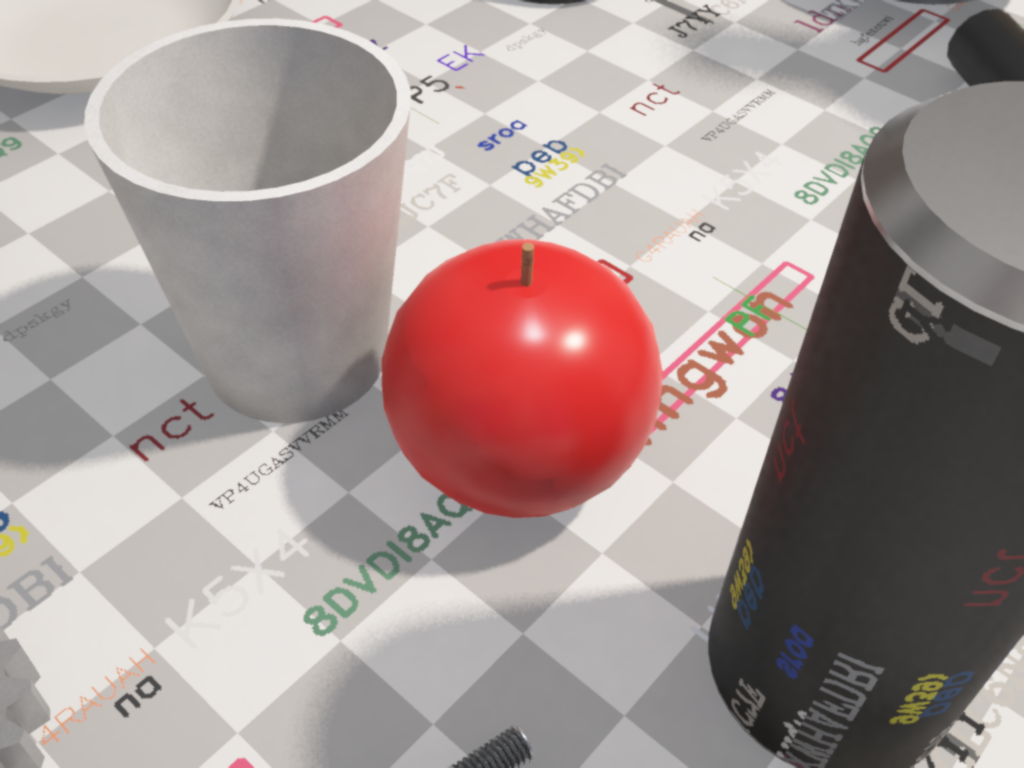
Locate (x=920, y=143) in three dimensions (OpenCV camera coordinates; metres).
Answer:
(0.054, -0.032, 0.140)

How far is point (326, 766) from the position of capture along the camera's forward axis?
0.218 metres

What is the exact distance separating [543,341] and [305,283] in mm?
56

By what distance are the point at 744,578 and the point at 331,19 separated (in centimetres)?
30.2

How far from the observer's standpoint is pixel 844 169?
35.9 centimetres

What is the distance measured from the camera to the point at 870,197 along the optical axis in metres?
0.138

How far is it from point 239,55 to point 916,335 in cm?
18.7

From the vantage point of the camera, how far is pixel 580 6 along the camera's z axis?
42.7 cm

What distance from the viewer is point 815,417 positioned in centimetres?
16.1

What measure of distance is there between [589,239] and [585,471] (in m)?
0.121

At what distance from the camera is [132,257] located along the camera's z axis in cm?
32.0

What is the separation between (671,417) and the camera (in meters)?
0.283

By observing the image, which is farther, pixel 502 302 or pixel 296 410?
pixel 296 410

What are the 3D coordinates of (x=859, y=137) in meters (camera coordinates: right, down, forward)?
(0.122, -0.086, 0.372)

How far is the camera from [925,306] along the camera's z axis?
0.131 meters

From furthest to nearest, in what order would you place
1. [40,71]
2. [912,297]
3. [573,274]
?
[40,71], [573,274], [912,297]

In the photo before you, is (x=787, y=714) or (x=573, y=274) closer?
(x=787, y=714)
